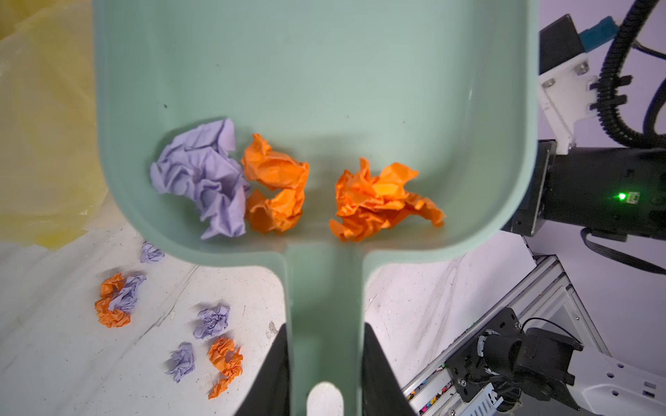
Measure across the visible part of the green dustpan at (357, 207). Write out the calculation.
Physical span ≈ 12.7 cm
Endpoints: (120, 207), (516, 207)
Span in the image = 516 - 120 = 396 px
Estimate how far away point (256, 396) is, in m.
0.062
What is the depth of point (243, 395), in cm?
32.9
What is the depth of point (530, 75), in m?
0.077
